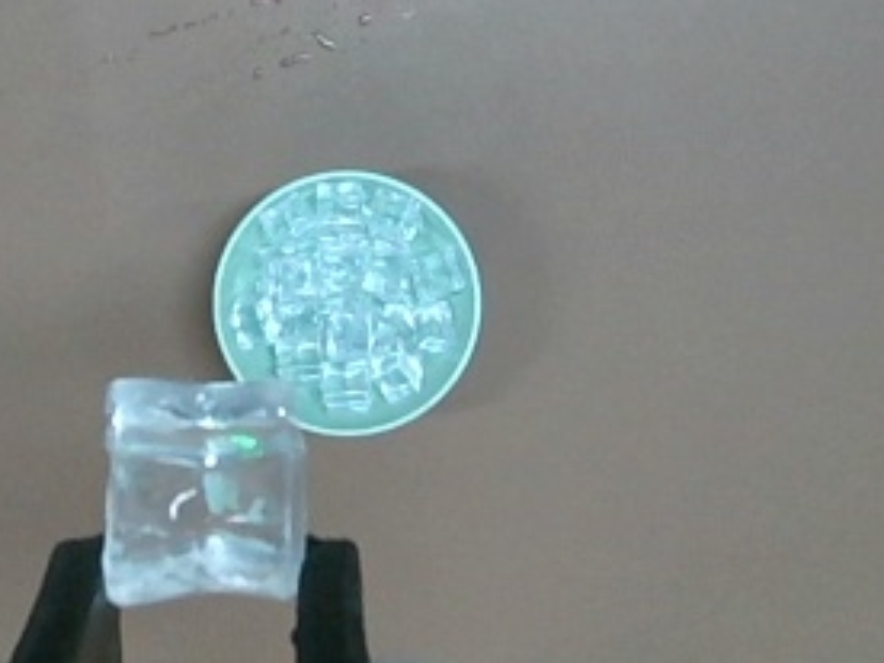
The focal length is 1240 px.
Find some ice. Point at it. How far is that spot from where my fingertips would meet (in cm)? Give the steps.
Where the fingertips would meet: at (204, 606), depth: about 16.4 cm
Ice: at (203, 456), depth: about 17.6 cm
Forward = object depth - fingertip depth = 17.6 - 16.4 = 1.2 cm
Right of the fingertips: about -0.1 cm
Down from the fingertips: about -1.7 cm
Total distance = sqrt(forward^2 + right^2 + down^2) = sqrt(1.2^2 + (-0.1)^2 + (-1.7)^2) = 2.1 cm
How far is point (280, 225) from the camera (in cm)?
63.4
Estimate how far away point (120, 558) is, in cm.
16.8
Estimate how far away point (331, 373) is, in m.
0.63
